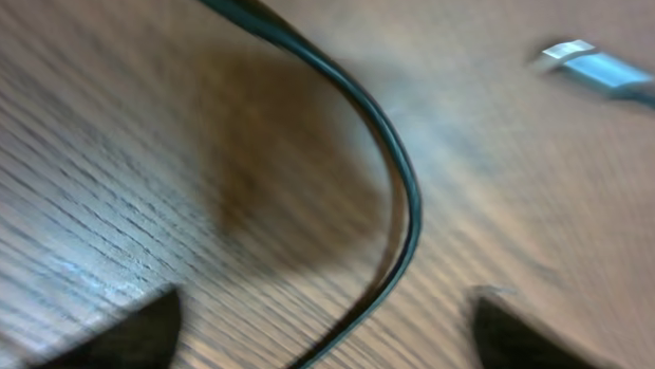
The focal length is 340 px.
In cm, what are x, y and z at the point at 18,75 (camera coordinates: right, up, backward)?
(-7.8, 2.7, -8.6)

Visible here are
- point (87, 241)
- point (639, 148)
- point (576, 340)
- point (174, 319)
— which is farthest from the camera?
point (576, 340)

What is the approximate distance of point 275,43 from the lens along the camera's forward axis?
93 mm

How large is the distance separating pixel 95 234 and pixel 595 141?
173 millimetres

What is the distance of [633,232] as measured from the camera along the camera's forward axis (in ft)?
0.473

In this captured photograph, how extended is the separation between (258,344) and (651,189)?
169mm

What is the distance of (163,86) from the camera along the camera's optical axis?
9.3 cm

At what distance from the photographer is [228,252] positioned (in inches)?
4.53

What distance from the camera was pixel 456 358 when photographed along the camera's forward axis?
15.6 centimetres

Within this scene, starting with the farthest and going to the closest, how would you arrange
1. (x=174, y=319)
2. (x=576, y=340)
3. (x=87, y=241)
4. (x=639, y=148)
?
(x=576, y=340) → (x=639, y=148) → (x=87, y=241) → (x=174, y=319)

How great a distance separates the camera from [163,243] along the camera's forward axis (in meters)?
0.110

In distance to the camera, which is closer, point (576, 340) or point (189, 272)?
point (189, 272)

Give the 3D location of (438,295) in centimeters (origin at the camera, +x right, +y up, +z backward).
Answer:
(4.5, -4.5, -13.9)

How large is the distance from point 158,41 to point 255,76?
1.00 inches

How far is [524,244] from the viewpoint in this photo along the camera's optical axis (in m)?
0.136

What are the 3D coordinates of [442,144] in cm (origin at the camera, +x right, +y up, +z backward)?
(3.8, 1.3, -11.3)

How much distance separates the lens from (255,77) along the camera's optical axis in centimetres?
9.6

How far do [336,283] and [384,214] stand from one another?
32mm

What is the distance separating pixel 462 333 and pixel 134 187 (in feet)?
0.465

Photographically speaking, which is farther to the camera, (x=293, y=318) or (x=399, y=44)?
(x=293, y=318)

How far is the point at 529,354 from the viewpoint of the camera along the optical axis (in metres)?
0.062

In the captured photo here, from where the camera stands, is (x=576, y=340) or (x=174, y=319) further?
(x=576, y=340)

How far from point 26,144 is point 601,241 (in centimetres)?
20.7
